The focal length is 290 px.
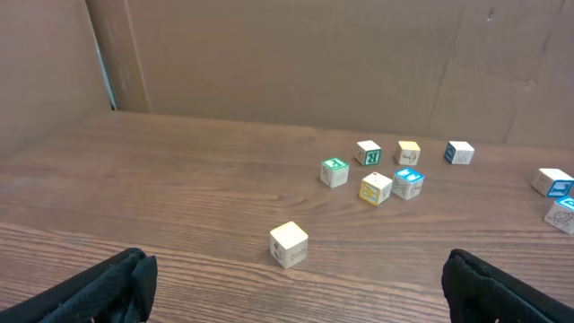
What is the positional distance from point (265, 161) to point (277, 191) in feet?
0.29

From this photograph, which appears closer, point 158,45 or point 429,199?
point 429,199

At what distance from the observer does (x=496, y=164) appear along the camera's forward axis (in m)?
0.50

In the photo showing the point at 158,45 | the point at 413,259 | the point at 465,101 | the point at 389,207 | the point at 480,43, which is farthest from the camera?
the point at 158,45

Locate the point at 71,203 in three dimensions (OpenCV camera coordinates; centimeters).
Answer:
(-28.9, 5.4, 38.4)

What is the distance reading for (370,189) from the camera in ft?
1.28

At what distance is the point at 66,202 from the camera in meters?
0.39

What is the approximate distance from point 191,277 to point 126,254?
0.23 m

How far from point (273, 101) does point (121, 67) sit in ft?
1.21

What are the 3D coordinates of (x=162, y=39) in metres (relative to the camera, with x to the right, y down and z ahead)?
(-0.269, -0.265, 0.620)

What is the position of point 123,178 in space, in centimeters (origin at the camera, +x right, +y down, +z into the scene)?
(-25.1, 2.3, 44.0)

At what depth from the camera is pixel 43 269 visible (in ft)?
0.96

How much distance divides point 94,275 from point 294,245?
0.751ft

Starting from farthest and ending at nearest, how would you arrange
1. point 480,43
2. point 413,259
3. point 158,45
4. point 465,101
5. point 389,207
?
1. point 158,45
2. point 465,101
3. point 480,43
4. point 389,207
5. point 413,259

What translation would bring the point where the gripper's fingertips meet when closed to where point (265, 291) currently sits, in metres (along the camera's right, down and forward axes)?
(-0.021, 0.089, 0.183)

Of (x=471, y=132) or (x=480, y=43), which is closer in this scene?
(x=480, y=43)

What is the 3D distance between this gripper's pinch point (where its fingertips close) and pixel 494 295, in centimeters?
5.7

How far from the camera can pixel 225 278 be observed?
289 mm

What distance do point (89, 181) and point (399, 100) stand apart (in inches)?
21.93

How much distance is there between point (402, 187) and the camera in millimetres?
404

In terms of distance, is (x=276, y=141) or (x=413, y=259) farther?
(x=276, y=141)

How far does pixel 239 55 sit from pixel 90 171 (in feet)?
1.15

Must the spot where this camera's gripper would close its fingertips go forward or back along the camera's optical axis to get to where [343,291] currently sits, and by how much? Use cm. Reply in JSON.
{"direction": "forward", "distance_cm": 18.4}

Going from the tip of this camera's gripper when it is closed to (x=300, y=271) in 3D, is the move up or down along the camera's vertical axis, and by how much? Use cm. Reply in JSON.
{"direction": "down", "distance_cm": 7.7}

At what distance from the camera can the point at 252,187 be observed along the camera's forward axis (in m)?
0.43

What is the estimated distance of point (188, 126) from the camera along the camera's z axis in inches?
24.32

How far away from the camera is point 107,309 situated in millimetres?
79
